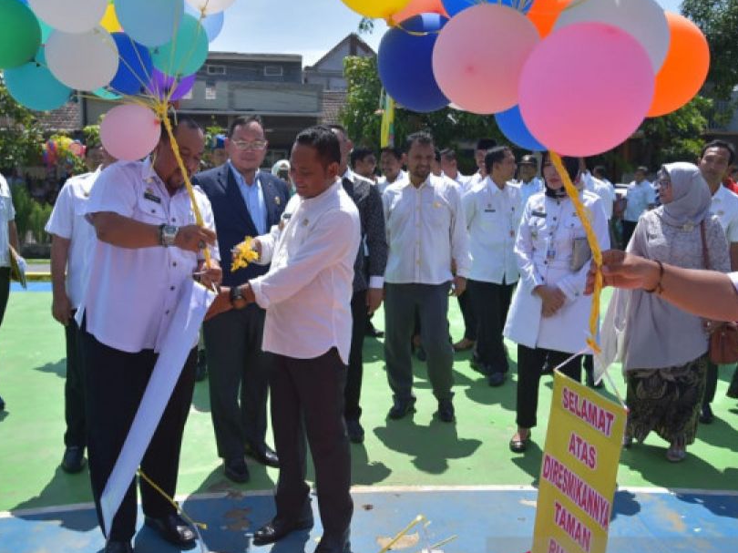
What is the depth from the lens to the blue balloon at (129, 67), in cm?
343.8
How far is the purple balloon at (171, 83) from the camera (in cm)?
354.7
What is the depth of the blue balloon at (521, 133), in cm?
286.9
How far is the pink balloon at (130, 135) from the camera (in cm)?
321.1
